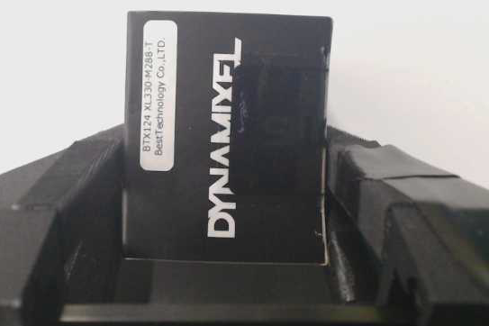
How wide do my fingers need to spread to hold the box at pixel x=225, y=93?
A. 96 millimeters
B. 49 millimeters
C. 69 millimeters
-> B. 49 millimeters
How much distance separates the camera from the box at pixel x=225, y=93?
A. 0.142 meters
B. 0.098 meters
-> A. 0.142 meters
